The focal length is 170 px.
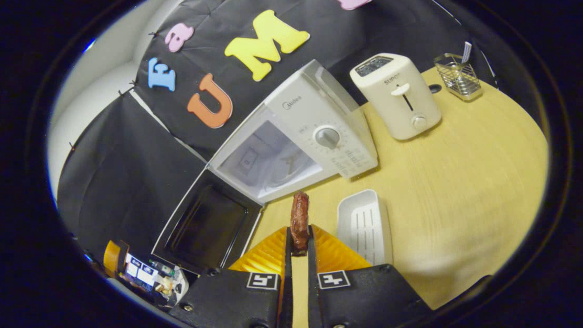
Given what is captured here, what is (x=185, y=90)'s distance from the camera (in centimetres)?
71.5

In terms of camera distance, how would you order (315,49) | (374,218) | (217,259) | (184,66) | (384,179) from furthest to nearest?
(184,66)
(315,49)
(217,259)
(384,179)
(374,218)

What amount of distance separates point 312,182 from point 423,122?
304 mm

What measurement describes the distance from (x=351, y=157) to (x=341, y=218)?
4.81 inches

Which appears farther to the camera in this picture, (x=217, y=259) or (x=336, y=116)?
(x=217, y=259)

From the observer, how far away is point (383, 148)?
1.109 feet

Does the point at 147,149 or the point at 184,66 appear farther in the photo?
the point at 147,149

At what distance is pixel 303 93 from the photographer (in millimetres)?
219

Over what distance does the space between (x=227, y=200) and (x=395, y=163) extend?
45.5 cm

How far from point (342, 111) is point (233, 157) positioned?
16.22 inches

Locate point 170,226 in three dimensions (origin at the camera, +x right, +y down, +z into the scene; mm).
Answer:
(-316, 189, 328)

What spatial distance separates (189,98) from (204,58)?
0.273m

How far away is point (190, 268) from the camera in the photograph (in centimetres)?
30.2

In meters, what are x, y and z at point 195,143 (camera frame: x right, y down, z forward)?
(-0.611, -0.145, 0.940)

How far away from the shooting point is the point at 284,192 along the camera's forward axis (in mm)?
475

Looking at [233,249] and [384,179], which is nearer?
[384,179]

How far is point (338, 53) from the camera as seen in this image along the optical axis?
0.483 meters

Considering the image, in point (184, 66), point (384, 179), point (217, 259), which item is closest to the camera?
point (384, 179)

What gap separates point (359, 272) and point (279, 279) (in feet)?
0.129

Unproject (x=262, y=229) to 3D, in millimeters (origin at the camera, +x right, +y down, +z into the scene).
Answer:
(-84, 219, 459)

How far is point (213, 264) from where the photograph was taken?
1.150 feet

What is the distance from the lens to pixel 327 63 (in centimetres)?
53.0

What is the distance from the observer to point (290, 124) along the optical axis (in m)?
0.266
